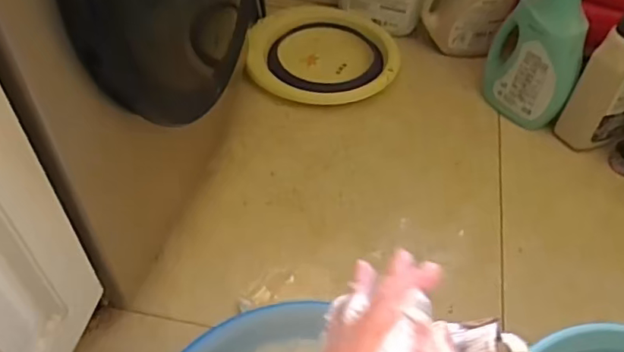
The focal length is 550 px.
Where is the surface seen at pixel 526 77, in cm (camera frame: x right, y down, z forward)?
(39.8, -18.2, 101.4)

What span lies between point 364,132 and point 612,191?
460mm

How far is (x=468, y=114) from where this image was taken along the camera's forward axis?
1.079 meters

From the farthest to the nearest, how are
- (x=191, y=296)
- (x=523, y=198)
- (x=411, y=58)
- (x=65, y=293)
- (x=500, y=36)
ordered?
(x=411, y=58), (x=500, y=36), (x=523, y=198), (x=191, y=296), (x=65, y=293)

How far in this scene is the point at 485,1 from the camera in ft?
3.716

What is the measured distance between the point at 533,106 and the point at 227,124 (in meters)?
0.578

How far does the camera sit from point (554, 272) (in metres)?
0.861

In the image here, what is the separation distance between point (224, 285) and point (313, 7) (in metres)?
0.725

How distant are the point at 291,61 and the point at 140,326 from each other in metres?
0.620

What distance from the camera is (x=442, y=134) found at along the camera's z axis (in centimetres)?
103.5

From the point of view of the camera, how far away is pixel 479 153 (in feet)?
3.309

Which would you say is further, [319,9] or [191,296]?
[319,9]

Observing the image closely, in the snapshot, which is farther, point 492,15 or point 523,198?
point 492,15

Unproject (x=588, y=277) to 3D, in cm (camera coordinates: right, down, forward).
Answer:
(44.0, 16.0, 85.9)

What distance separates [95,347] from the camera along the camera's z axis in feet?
2.398

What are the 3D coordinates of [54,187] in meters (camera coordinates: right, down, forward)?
(-0.251, 0.011, 0.543)

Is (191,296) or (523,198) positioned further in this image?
(523,198)

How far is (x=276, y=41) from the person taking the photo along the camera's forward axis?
115.1 cm

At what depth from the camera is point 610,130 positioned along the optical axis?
40.12 inches

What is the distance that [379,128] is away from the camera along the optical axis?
41.22 inches

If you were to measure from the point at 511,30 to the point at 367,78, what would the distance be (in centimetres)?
29.1

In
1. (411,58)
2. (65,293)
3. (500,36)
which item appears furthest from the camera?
(411,58)

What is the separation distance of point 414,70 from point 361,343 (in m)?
0.963
